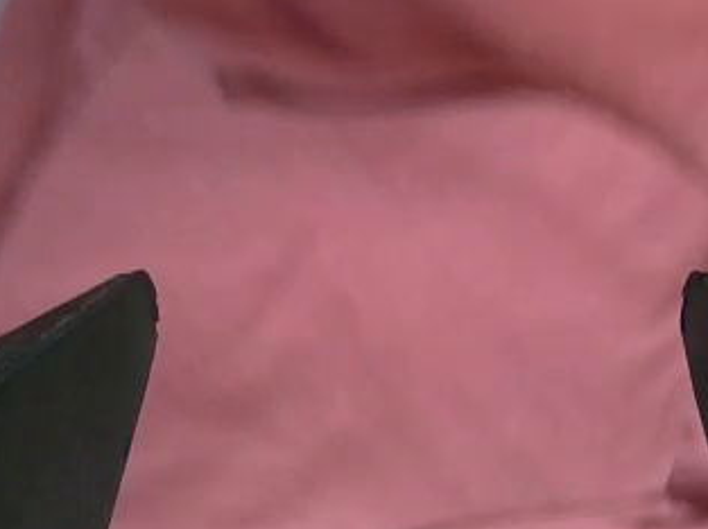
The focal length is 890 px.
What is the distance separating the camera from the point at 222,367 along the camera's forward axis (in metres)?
0.228

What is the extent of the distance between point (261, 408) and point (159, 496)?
0.034 meters

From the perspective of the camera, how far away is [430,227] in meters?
0.225

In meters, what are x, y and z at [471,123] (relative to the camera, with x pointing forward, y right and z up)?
(0.213, 0.028, 0.034)

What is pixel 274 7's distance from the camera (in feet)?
0.623

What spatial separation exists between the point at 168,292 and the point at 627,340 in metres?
0.134

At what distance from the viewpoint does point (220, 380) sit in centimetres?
22.9

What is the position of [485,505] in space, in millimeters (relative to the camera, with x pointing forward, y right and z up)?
(273, 39, -72)

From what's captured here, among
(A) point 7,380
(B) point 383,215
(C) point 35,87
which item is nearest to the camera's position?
(A) point 7,380

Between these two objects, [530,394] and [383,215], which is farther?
[530,394]

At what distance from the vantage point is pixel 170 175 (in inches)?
7.88

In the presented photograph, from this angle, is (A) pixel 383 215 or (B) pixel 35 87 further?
(A) pixel 383 215

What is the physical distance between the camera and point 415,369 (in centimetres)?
24.5

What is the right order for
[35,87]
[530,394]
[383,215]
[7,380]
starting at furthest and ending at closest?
[530,394] → [383,215] → [35,87] → [7,380]

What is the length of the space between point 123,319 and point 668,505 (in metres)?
0.224

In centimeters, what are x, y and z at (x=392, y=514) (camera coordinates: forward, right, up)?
(26.3, 1.1, -7.2)

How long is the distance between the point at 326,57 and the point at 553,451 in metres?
0.143

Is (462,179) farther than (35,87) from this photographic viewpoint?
Yes

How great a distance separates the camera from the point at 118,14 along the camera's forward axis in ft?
0.601

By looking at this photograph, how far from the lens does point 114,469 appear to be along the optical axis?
135 mm

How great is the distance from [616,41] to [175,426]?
14.7 centimetres

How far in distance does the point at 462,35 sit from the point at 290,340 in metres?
0.087

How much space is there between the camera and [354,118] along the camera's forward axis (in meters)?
0.205
